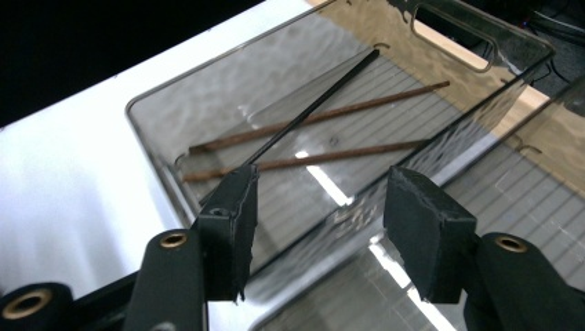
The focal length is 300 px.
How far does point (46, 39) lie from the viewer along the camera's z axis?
13.90 inches

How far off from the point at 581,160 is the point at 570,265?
77 millimetres

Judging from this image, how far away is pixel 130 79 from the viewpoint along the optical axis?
34.7 cm

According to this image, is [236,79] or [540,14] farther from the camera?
[540,14]

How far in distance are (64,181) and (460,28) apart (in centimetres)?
38.2

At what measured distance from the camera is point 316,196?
0.796ft

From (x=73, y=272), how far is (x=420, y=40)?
14.33 inches

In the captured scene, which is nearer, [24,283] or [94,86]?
[24,283]

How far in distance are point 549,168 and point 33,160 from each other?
1.526ft

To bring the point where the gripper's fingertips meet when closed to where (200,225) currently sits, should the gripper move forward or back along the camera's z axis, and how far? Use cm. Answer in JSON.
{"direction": "back", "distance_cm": 4.2}

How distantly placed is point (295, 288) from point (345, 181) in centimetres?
9.2

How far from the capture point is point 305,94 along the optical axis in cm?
30.0

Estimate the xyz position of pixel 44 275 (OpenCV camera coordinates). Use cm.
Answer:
(-19.5, 8.7, 23.5)

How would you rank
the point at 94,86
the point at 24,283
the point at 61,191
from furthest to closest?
the point at 94,86 → the point at 61,191 → the point at 24,283

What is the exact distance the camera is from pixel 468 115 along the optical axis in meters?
0.176

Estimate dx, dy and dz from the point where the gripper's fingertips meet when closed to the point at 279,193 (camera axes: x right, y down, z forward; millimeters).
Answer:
(-19, 17, 135)

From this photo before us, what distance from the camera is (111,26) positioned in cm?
38.0

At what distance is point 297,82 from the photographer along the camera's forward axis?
29.9 cm

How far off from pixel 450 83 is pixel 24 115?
1.552 feet

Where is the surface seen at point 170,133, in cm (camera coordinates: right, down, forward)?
(-10.2, -2.7, 25.1)

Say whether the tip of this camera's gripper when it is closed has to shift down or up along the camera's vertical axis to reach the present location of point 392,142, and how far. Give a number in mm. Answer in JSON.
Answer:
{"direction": "up", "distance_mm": 26}

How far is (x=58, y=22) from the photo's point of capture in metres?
0.352

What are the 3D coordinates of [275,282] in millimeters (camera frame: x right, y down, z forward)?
(-11, 72, 185)

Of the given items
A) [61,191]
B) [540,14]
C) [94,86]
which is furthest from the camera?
[540,14]

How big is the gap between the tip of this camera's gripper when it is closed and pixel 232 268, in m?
0.050

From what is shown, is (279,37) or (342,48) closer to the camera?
(279,37)

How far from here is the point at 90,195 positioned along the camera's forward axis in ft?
0.885
